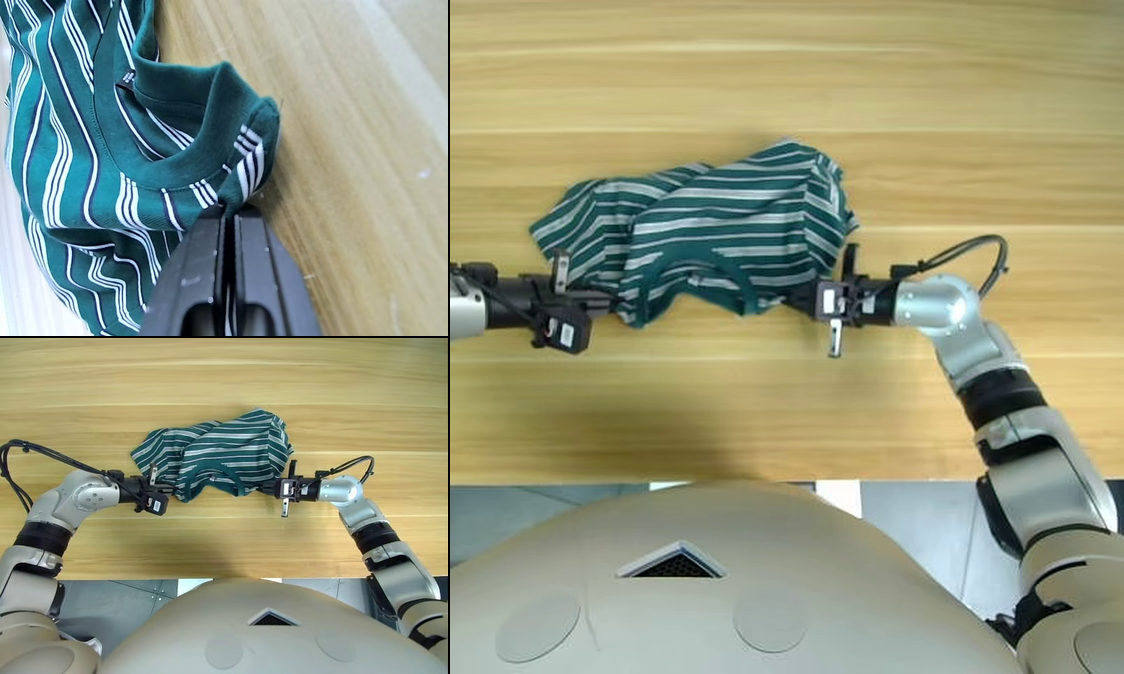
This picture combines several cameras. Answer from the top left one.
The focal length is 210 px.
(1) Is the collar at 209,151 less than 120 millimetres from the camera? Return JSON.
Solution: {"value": true}
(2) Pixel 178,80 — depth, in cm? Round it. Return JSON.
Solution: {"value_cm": 10}
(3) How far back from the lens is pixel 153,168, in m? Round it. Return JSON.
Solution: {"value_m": 0.11}
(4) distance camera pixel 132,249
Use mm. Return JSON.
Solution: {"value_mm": 124}
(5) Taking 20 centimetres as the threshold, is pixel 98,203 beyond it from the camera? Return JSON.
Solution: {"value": false}
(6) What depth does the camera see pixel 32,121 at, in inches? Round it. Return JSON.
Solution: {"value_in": 6}
